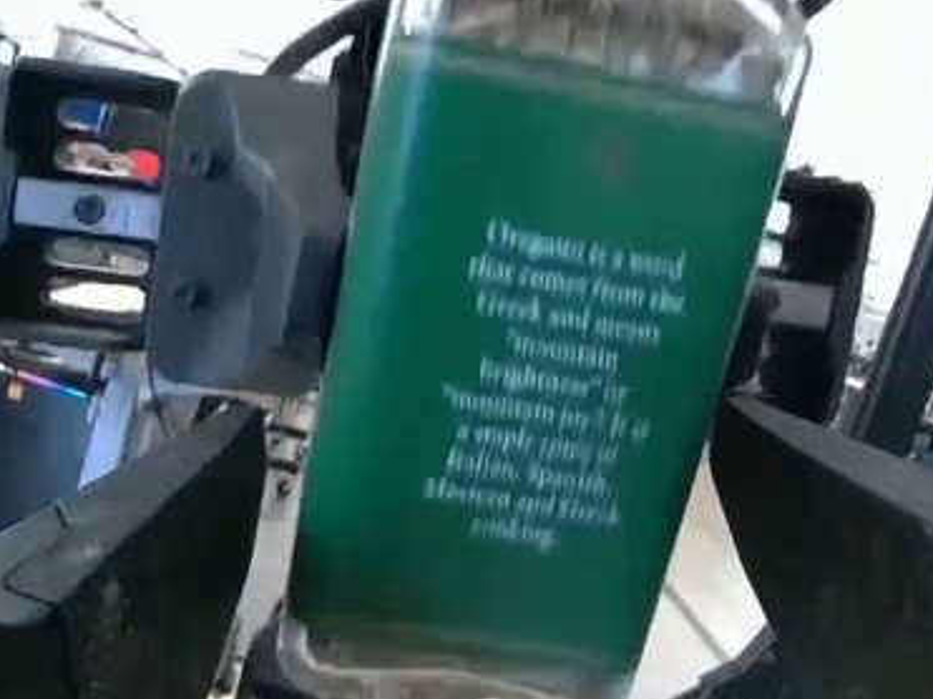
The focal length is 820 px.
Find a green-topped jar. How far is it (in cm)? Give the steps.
Pixel: (592, 69)
Opposite edges: (353, 224), (739, 306)
Size in pixels = √((739 − 353)² + (306 − 224)²) = 395 px
Actual size ≈ 4.3 cm
Depth = focal length × actual size ÷ size in pixels = 820 × 4.3 ÷ 395 = 8.9 cm
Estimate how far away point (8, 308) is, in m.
0.163
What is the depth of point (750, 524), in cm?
9.6
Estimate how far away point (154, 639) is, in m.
0.073
